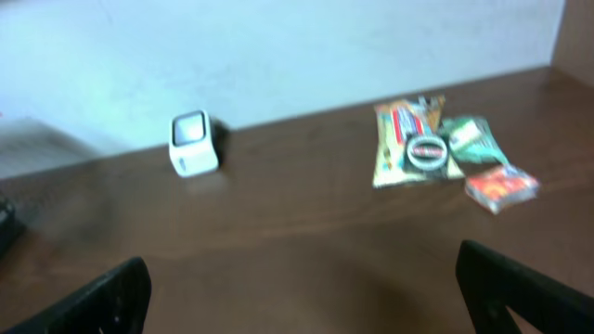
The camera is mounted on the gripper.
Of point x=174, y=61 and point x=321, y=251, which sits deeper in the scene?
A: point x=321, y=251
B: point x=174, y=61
B: point x=174, y=61
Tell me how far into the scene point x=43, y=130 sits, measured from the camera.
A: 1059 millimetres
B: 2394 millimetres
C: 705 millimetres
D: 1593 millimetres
C: 705 millimetres
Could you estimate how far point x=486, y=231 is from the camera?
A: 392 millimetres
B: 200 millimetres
A: 392 millimetres
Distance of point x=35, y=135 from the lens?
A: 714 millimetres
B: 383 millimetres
A: 714 millimetres
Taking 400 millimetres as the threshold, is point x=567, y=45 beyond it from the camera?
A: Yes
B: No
A: Yes
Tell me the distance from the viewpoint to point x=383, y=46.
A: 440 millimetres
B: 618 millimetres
B: 618 millimetres
